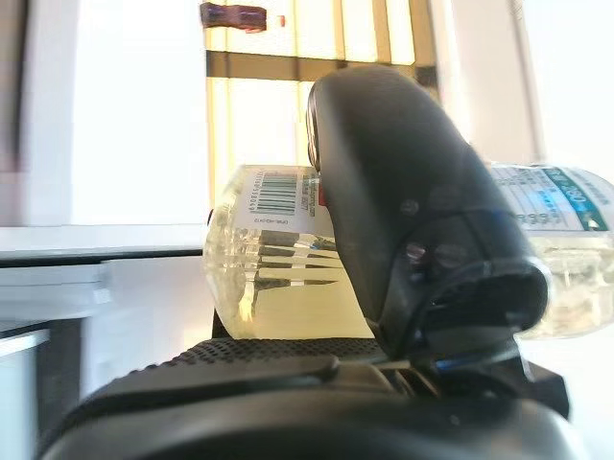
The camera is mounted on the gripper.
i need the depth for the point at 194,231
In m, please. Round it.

0.27

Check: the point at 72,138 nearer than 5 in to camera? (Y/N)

N.

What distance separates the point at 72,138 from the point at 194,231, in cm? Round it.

14

